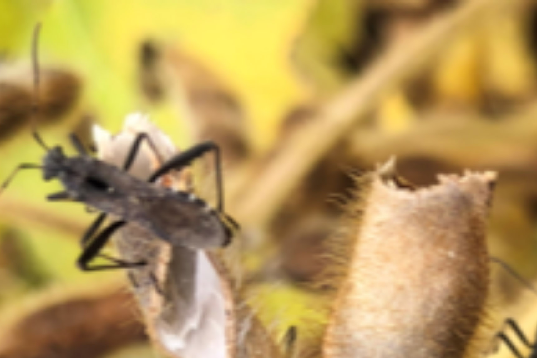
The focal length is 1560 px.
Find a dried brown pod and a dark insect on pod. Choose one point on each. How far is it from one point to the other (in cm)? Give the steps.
Dried brown pod: pixel (407, 356), depth ≈ 9.9 cm
Dark insect on pod: pixel (129, 195), depth ≈ 10.2 cm
Gap across the image ≈ 2.1 cm
Depth gap = 10.2 - 9.9 = 0.3 cm
Straight-line distance = √(gap across the image² + depth gap²) = √(2.1² + 0.3²) = 2.1 cm
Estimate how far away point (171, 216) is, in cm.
9.9
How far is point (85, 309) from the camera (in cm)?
14.2
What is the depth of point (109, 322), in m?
0.141
